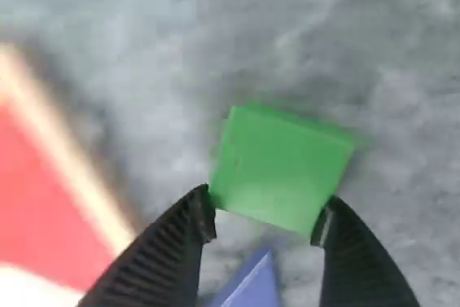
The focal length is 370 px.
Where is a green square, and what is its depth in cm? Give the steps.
Location: (282, 161)
Edges: (220, 148), (337, 186)
Size in the image = √((337 − 220)² + (186 − 148)²) = 123 px
True size ≈ 3.6 cm
Depth = focal length × true size / size in the image = 370 × 3.6 / 123 = 10.8 cm
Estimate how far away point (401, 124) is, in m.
0.12
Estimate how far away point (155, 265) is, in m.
0.09
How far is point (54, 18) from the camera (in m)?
0.11
